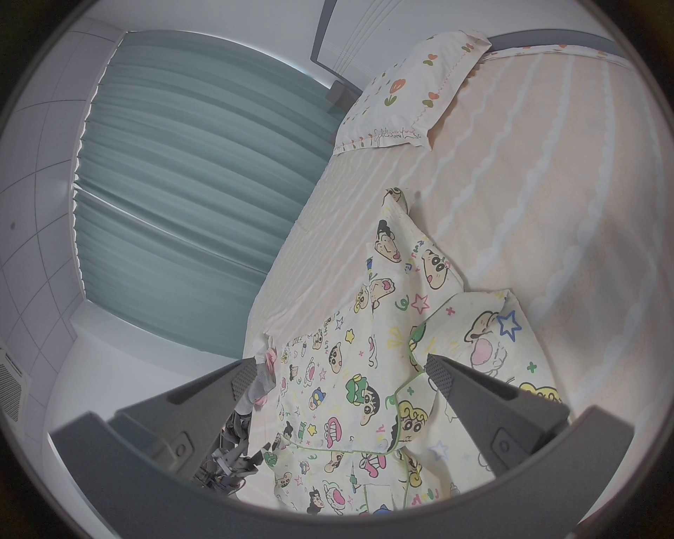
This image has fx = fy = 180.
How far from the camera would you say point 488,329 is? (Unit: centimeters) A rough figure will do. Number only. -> 13
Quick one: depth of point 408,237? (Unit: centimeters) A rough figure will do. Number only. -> 23
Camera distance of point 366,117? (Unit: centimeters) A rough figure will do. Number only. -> 43
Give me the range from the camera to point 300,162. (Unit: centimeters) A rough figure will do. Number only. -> 128
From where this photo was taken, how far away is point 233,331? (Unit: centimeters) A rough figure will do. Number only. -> 198
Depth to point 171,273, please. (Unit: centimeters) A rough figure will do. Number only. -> 141
